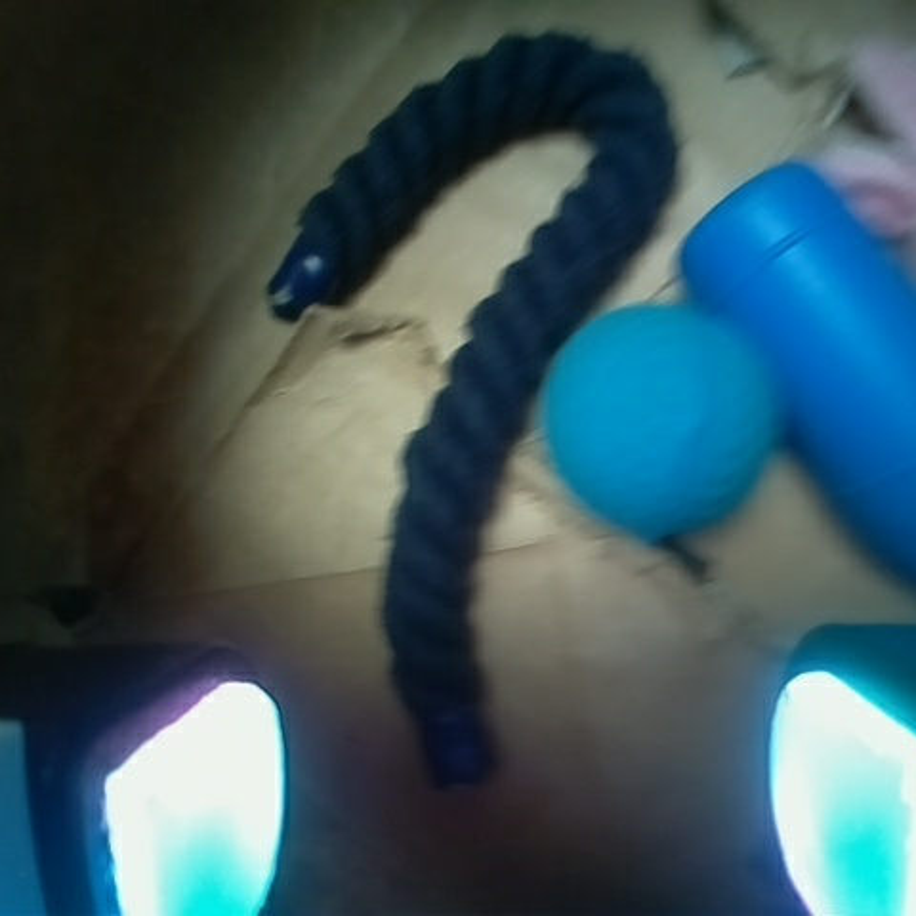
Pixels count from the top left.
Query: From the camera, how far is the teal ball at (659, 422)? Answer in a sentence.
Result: The teal ball at (659, 422) is at a depth of 10.0 cm.
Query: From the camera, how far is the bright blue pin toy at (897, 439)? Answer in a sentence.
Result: The bright blue pin toy at (897, 439) is at a depth of 10.3 cm.
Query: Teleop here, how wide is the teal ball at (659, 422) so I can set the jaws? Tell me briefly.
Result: The teal ball at (659, 422) has a width of 3.9 cm.
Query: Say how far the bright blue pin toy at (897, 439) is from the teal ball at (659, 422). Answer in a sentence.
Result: Going straight from the bright blue pin toy at (897, 439) to the teal ball at (659, 422) covers 4.2 cm.
